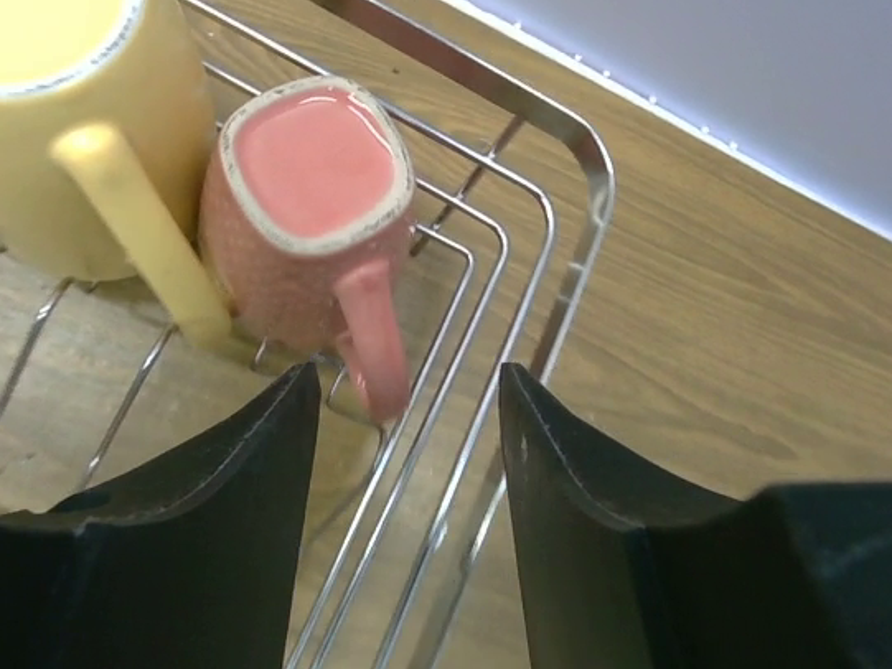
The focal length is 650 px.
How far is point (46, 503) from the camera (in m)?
0.230
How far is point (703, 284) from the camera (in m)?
0.310
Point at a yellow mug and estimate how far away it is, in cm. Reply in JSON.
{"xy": [56, 104], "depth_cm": 13.2}
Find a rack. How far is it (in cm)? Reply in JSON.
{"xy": [459, 335], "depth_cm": 27.7}
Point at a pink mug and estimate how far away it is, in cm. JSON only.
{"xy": [305, 228], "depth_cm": 15.1}
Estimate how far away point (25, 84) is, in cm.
12.8
